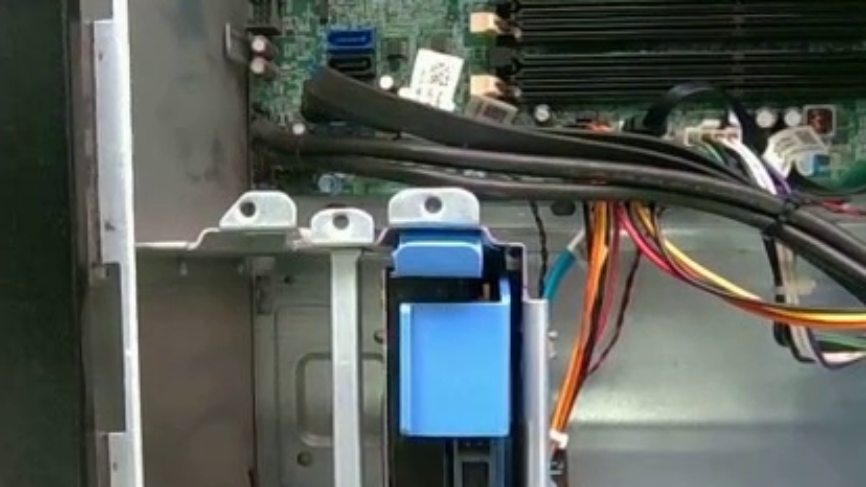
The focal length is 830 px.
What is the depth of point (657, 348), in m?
0.31
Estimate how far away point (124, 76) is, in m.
0.15
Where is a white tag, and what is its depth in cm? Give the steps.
Location: (436, 72)
Endpoints: (411, 73), (459, 85)
Size in pixels = √((459 − 411)² + (85 − 73)²) = 49 px
Real size ≈ 1.8 cm
Depth = focal length × real size ÷ size in pixels = 830 × 1.8 ÷ 49 = 30.5 cm
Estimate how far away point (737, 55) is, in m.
0.28
